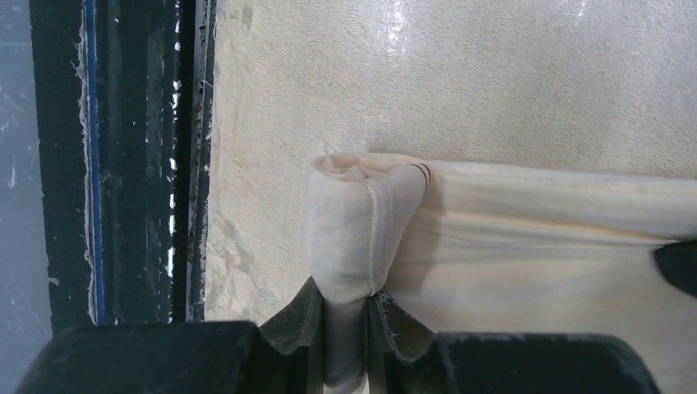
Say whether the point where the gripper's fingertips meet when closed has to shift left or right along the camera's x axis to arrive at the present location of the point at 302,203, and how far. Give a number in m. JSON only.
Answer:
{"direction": "left", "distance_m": 0.022}

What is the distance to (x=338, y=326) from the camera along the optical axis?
0.109 metres

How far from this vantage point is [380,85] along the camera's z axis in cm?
13.9

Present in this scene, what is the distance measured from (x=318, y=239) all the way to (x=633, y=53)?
0.110m

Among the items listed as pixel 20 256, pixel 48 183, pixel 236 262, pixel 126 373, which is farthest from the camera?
pixel 20 256

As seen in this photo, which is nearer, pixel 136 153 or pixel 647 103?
pixel 647 103

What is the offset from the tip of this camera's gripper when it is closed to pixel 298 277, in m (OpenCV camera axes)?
(-0.025, 0.001, 0.026)

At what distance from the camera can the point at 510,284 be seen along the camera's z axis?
12.8cm

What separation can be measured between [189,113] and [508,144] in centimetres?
15.0

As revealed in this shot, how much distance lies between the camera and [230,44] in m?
0.163

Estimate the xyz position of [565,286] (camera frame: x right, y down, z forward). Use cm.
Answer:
(7.2, 2.9, 12.1)

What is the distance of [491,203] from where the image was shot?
124 mm

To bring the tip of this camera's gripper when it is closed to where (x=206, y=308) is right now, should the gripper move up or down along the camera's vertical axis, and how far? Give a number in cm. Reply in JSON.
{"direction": "down", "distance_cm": 2.5}

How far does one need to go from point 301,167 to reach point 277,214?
0.027 meters

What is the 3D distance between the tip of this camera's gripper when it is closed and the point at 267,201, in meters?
0.059

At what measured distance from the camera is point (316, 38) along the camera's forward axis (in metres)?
0.146

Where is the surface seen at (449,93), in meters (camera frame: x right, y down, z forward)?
(0.034, -0.039, 0.130)

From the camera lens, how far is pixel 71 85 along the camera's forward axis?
199mm

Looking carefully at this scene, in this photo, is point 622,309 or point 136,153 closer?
point 622,309

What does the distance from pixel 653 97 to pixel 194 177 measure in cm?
19.3

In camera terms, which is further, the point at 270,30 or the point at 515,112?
the point at 270,30

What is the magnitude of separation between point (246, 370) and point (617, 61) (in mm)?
132

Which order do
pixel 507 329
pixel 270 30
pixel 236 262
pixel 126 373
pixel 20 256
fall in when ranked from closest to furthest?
1. pixel 126 373
2. pixel 507 329
3. pixel 270 30
4. pixel 236 262
5. pixel 20 256

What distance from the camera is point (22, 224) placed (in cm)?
24.7

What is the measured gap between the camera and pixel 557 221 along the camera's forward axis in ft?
0.389

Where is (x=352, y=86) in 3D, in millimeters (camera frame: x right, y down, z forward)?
(-1, -46, 144)

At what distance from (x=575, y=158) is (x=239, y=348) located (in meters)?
0.123
